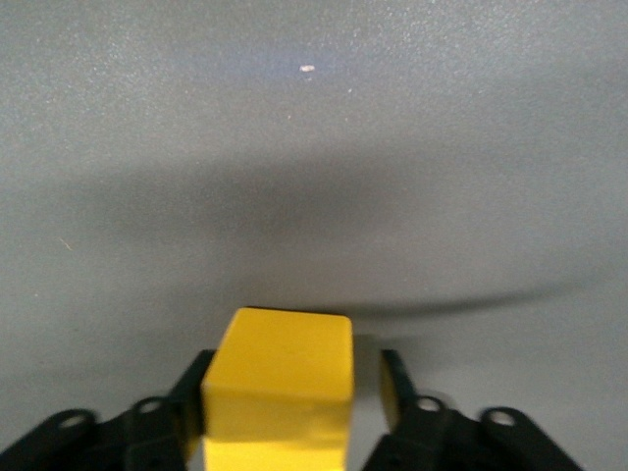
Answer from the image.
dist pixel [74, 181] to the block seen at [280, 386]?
11.4 centimetres
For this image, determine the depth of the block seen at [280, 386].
11.7 centimetres
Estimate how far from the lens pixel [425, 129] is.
13.5 centimetres
